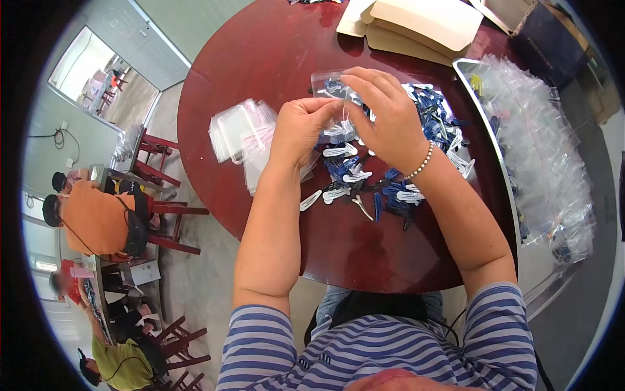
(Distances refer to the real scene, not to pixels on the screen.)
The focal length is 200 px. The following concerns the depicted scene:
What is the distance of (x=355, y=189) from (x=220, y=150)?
0.285 metres

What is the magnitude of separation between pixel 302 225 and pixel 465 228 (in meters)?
0.250

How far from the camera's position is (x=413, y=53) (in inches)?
14.43

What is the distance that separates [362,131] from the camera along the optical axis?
0.744 ft

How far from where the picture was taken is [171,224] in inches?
56.59

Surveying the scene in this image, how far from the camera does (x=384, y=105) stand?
0.611 feet

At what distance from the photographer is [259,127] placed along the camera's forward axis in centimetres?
37.3

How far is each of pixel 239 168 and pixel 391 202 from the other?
287 millimetres

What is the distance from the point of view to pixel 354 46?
16.21 inches

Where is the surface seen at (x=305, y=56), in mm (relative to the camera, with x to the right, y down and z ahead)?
(-60, -344, 407)

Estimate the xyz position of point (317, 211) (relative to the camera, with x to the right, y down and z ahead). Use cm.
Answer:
(-2.0, 2.4, 32.4)

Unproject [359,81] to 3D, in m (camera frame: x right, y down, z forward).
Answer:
(0.033, -0.127, 0.195)

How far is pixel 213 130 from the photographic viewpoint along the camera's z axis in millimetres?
374

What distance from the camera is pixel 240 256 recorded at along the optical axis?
25.5cm

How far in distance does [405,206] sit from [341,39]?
18.24 inches

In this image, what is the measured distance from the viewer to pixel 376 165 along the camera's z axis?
12.80 inches
